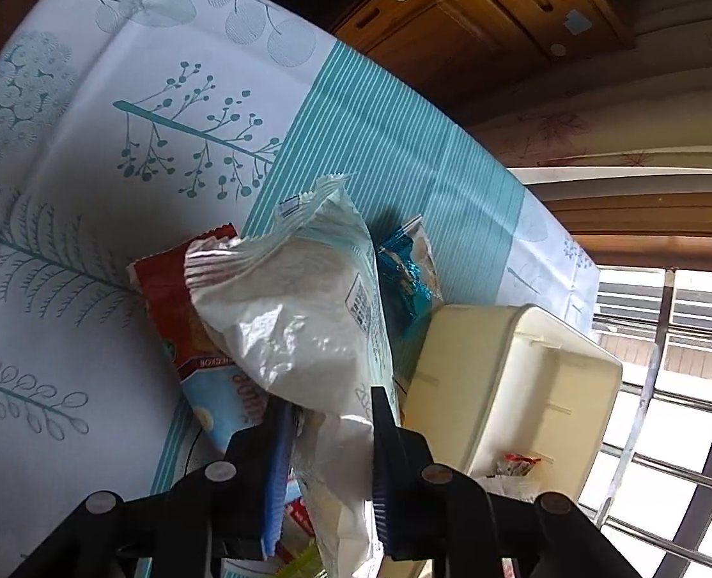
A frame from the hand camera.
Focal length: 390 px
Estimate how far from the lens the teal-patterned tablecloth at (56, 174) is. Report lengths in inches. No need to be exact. about 7 in
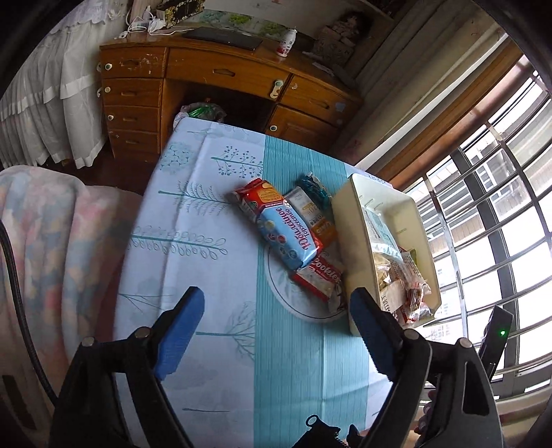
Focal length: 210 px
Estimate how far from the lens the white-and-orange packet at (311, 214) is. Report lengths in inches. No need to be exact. about 16 in
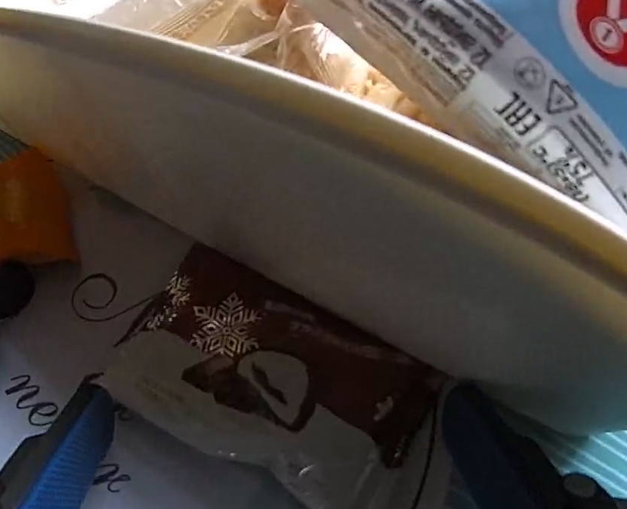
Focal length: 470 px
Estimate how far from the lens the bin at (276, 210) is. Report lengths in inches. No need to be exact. about 3 in
